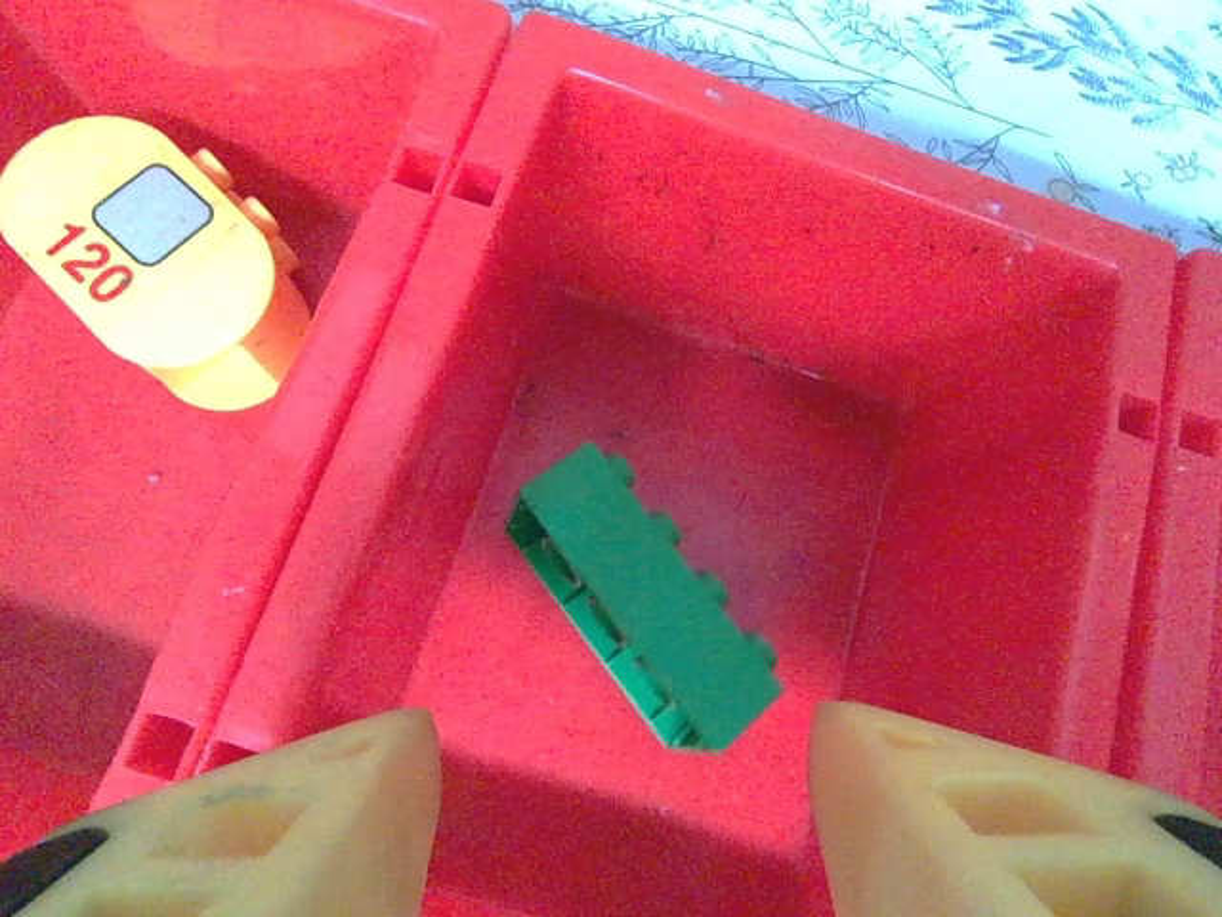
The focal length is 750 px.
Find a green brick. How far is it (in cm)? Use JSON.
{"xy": [646, 621], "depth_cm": 14.4}
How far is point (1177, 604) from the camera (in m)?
0.111
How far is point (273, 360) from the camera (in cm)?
16.8
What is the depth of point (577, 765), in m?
0.168
